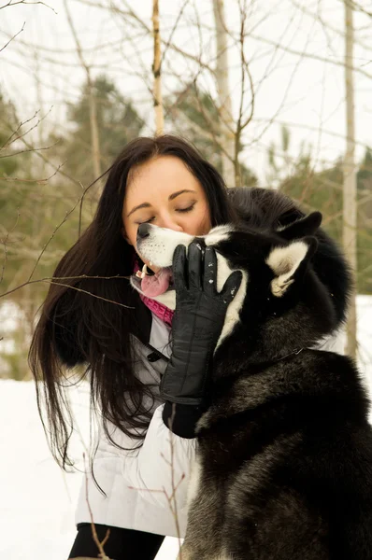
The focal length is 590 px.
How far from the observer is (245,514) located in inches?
76.4

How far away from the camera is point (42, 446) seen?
15.0 feet

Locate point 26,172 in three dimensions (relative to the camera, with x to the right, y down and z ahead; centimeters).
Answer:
(-312, -212, 1147)

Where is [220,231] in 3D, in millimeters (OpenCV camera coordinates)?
(135, -195, 2320)

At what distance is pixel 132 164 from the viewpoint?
2.66 m

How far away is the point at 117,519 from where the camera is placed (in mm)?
2518

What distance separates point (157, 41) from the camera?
4164 millimetres

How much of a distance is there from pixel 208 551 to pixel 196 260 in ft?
3.34

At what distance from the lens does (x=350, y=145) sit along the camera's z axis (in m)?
6.76

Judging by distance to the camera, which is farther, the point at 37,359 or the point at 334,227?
the point at 334,227

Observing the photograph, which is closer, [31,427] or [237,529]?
[237,529]

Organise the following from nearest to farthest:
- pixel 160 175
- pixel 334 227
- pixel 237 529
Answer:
pixel 237 529, pixel 160 175, pixel 334 227

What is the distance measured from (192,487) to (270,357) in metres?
0.56

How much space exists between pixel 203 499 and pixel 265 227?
1.17 meters

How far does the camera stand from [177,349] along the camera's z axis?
213cm

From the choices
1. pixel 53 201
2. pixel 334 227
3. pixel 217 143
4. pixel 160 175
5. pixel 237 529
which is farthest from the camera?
pixel 53 201

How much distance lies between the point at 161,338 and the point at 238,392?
0.54 metres

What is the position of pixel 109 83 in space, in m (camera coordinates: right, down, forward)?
(-1.22, -3.16, 9.41)

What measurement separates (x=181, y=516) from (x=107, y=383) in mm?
654

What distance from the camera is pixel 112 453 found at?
8.79 ft

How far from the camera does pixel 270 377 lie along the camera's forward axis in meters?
2.16

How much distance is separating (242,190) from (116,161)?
647mm

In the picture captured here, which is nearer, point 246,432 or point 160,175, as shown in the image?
point 246,432
